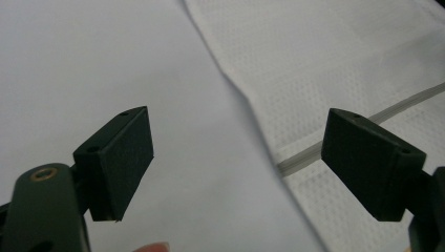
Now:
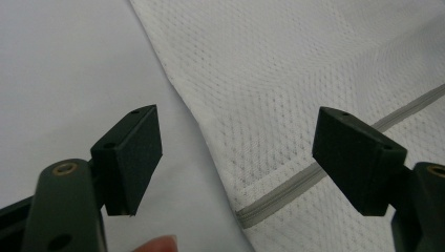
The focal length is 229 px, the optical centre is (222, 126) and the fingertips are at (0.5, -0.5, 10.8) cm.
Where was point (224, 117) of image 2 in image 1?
[265, 97]
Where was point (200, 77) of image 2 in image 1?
[245, 70]
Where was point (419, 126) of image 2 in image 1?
[419, 115]
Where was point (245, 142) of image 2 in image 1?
[283, 114]
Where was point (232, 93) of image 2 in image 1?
[270, 82]
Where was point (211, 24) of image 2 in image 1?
[250, 33]
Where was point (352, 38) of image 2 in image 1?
[360, 46]
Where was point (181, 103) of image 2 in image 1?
[232, 86]
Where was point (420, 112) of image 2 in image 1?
[419, 104]
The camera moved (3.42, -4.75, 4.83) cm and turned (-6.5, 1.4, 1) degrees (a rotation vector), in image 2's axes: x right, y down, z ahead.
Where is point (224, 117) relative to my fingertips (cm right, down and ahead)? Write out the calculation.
Match in image 1: (265, 97)
Lens distortion: small
Corrected for the turn = (265, 97) rotated by (6.5, -1.4, -1) degrees = (259, 70)
Shift in y = 70 - 117 = -47 px
Pixels from centre = 70 - 126 = -56 px
Depth = (focal length · move down - pixels from centre · move ahead) / shift = (229 · (-4.75) - (-56) · 4.83) / (-47) = (-1087.75 - (-270.48)) / (-47) = -817.27 / (-47) = 17.4 cm
Right of the camera = (x - centre x) · depth / focal length = (224 - 222) · 17.4 / 229 = 0.2 cm
Down from the camera = (y - centre y) · depth / focal length = (117 - 126) · 17.4 / 229 = -0.7 cm
From the fingertips = (right, down, depth) - fingertips = (0.2, -0.7, 17.4) - (0.5, -0.5, 10.8) = (-0.3, -0.2, 6.6) cm
Would the fingertips close on that exact spot? no
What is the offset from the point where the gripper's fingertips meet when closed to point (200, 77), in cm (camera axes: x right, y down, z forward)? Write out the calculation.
Match in image 1: (245, 70)
Lens distortion: small
Corrected for the turn = (245, 70) rotated by (6.5, -1.4, -1) degrees = (239, 41)
Shift in x = 239 - 200 = 39 px
Pixels from centre = 239 - 222 = 17 px
Depth = (focal length · move right - pixels from centre · move ahead) / shift = (229 · 3.42 - 17 · 4.83) / 39 = (783.18 - 82.11) / 39 = 701.07 / 39 = 18.0 cm
Right of the camera = (x - centre x) · depth / focal length = (200 - 222) · 18.0 / 229 = -1.7 cm
Down from the camera = (y - centre y) · depth / focal length = (77 - 126) · 18.0 / 229 = -3.9 cm
From the fingertips = (right, down, depth) - fingertips = (-1.7, -3.9, 18.0) - (0.5, -0.5, 10.8) = (-2.2, -3.4, 7.2) cm
Would the fingertips close on that exact spot? no
